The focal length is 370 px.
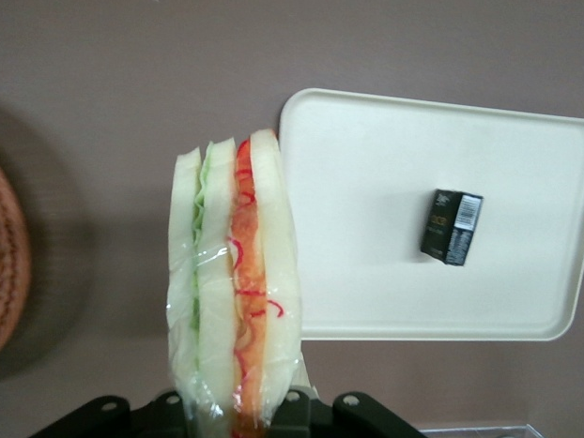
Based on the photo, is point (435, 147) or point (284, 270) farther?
point (435, 147)

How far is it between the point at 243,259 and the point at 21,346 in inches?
14.56

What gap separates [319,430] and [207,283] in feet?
0.199

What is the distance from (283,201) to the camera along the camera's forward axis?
150mm

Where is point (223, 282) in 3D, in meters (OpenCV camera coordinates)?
(-0.024, 0.023, 0.130)

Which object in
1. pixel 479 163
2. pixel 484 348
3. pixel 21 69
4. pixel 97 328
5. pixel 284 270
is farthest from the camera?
pixel 484 348

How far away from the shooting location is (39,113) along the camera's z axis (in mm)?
342

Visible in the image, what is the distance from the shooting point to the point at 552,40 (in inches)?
15.70

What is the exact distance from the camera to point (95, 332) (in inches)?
14.89

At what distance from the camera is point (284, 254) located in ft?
0.448

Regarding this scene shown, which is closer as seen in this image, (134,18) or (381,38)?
(134,18)

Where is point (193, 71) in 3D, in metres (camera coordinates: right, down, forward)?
(-0.096, -0.143, 0.356)

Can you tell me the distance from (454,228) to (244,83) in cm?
25.4

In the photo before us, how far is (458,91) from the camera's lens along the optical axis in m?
0.393

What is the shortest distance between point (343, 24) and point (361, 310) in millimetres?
305

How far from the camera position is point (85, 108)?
347 mm

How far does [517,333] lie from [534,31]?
34.9cm

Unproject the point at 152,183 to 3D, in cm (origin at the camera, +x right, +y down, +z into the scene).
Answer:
(-14.0, -3.6, 36.5)

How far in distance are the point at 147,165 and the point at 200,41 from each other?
0.428ft

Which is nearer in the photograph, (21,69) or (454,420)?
(21,69)

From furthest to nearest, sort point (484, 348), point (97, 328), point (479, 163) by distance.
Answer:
point (484, 348) > point (479, 163) > point (97, 328)

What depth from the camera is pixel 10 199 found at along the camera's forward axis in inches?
11.65

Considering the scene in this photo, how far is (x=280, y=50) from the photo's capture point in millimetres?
364
